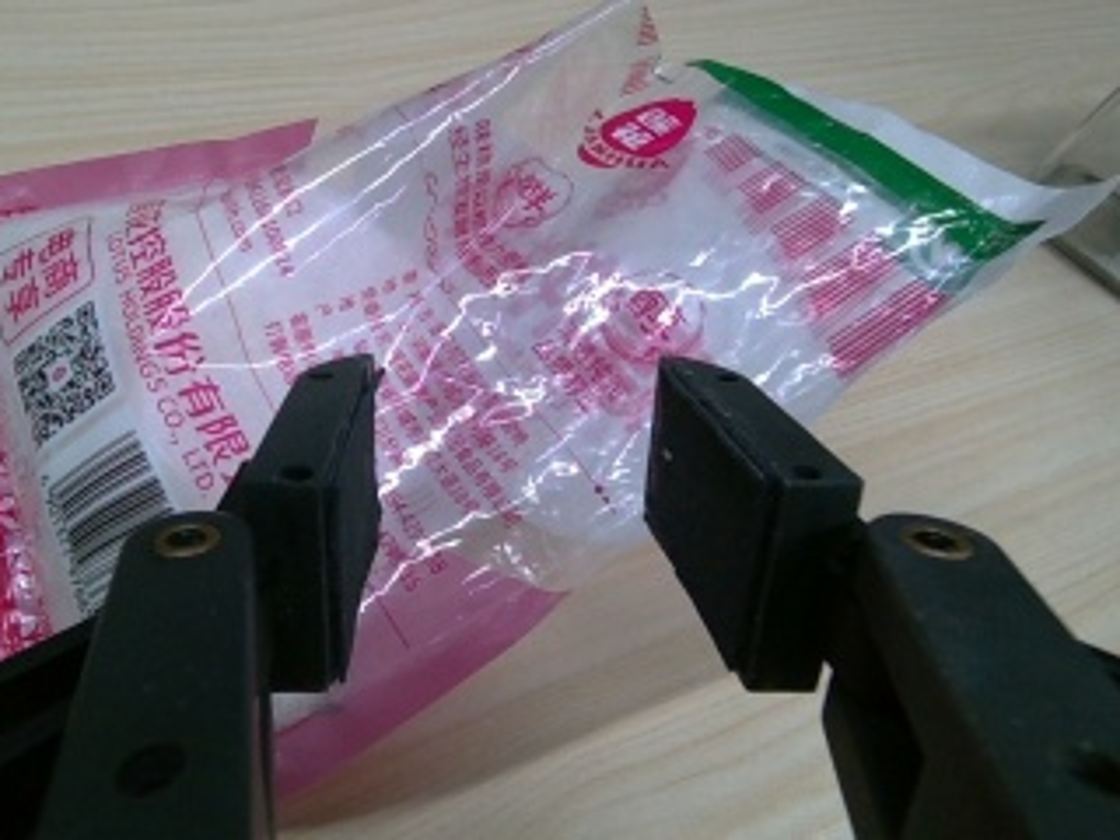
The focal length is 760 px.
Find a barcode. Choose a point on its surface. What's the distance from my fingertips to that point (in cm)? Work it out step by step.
Where the fingertips would meet: pixel (530, 470), depth: about 11.4 cm
Barcode: pixel (106, 498), depth: about 13.0 cm
Ahead = object depth - fingertip depth = 13.0 - 11.4 = 1.6 cm
Right of the fingertips: about -7.1 cm
Down from the fingertips: about 0.6 cm
Distance = sqrt(ahead^2 + right^2 + down^2) = sqrt(1.6^2 + (-7.1)^2 + 0.6^2) = 7.3 cm
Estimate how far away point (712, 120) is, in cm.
17.3
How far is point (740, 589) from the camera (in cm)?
8.4
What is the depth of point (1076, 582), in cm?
20.6
